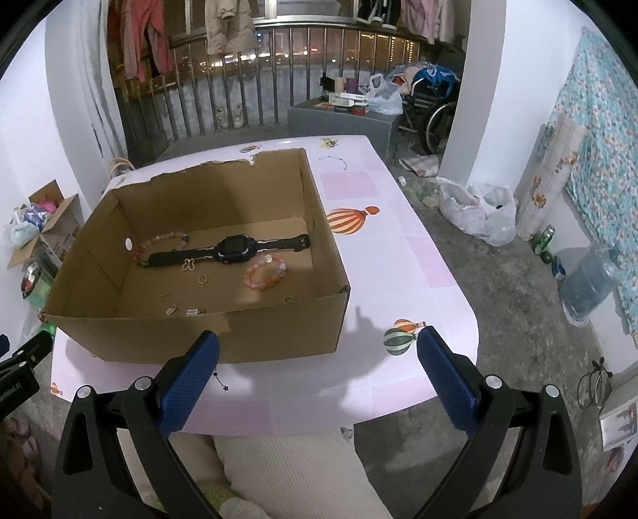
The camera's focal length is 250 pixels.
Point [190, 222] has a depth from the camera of 333 mm.
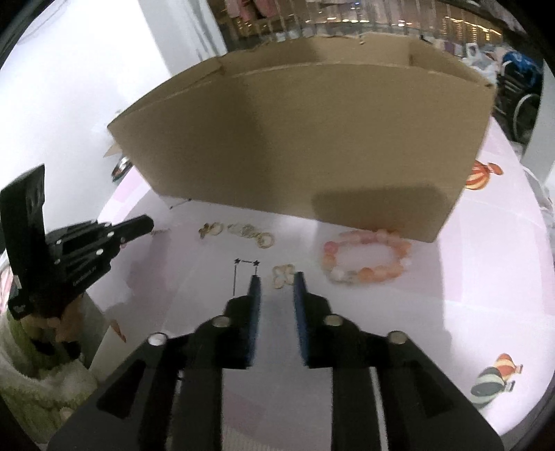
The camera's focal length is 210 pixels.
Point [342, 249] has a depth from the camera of 141 mm.
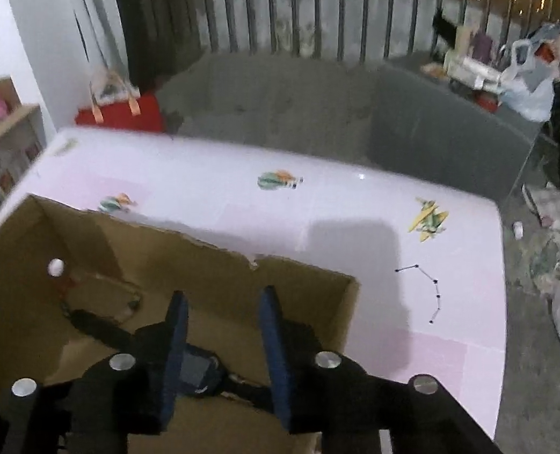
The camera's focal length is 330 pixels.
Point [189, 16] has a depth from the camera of 1930 mm.
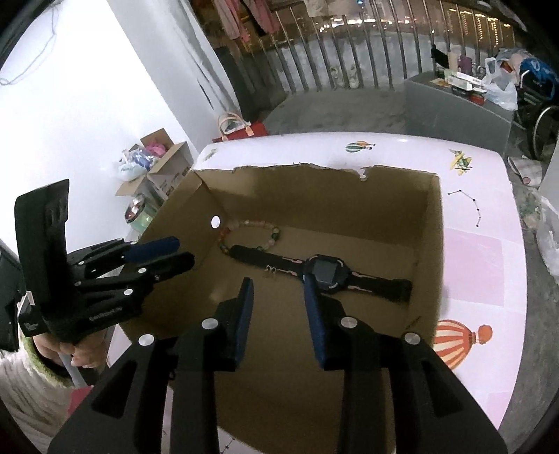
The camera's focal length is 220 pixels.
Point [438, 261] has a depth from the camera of 103 mm.
